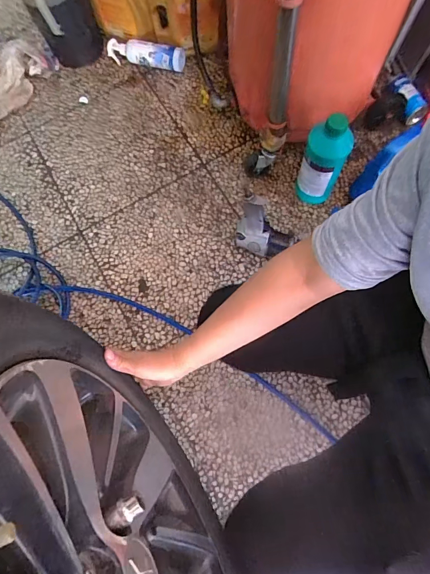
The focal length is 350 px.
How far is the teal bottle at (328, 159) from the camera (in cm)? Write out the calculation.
Endpoints: (344, 114), (301, 201)
Real size ≈ 23.1 cm
Size in pixels = √((344 - 301)² + (201 - 114)²) = 97 px
Distance = focal length · real size / size in pixels = 350 · 23.1 / 97 = 83.4 cm
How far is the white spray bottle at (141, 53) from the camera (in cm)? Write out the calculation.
Endpoints: (106, 49), (186, 59)
Real size ≈ 24.6 cm
Size in pixels = √((186 - 106)² + (59 - 49)²) = 81 px
Distance = focal length · real size / size in pixels = 350 · 24.6 / 81 = 106.3 cm
